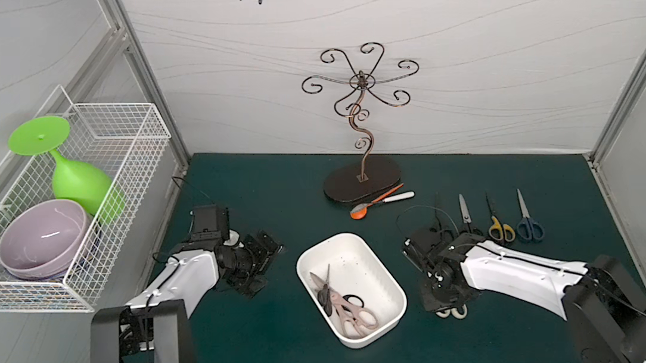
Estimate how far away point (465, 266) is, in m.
0.653
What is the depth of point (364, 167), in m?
1.140
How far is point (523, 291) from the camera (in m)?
0.585
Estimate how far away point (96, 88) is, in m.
0.838
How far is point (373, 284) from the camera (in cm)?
98.4
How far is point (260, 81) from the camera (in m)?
1.057
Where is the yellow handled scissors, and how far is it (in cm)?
(499, 232), 107.6 cm
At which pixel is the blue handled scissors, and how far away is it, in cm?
(528, 228), 107.4 cm
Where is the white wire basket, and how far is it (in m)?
(48, 225), 0.624 m
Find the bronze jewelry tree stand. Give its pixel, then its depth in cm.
(368, 180), 116.5 cm
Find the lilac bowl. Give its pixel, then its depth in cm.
(42, 237), 62.8 cm
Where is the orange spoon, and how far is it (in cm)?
(358, 212), 111.2 cm
